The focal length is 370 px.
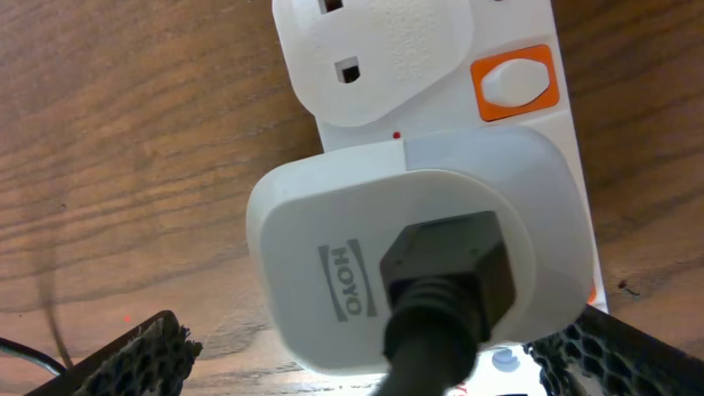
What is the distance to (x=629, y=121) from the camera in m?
0.108

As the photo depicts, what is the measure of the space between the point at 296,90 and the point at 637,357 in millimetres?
90

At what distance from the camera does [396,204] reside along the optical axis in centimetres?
6.7

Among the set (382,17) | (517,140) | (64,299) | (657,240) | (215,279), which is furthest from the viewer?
(64,299)

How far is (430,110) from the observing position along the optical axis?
0.094 metres

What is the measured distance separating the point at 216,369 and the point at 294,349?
97mm

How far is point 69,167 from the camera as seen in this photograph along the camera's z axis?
0.507 ft

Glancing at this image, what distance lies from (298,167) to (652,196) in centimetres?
10.5

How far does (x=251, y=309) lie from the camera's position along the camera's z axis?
0.145 meters

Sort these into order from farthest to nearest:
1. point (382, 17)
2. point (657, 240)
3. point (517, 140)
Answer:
point (657, 240) → point (382, 17) → point (517, 140)

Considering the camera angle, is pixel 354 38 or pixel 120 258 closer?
pixel 354 38

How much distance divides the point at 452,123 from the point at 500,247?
5.5 centimetres

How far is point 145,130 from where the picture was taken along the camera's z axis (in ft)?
0.470

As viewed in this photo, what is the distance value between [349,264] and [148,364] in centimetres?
5.2

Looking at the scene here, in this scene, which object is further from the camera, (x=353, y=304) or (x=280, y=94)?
(x=280, y=94)

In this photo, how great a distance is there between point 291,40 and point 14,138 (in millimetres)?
149

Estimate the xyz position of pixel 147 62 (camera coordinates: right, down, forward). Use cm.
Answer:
(-7.8, -5.2, 13.8)

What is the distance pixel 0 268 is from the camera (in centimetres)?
17.3

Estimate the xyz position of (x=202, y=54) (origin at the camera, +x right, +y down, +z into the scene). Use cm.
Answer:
(-5.4, -5.2, 13.2)

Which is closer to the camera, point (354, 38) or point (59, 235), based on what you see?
point (354, 38)

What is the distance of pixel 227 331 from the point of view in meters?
0.150

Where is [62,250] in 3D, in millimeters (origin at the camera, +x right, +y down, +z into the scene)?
(-131, 24, 163)

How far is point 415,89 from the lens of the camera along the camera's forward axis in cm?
9.3
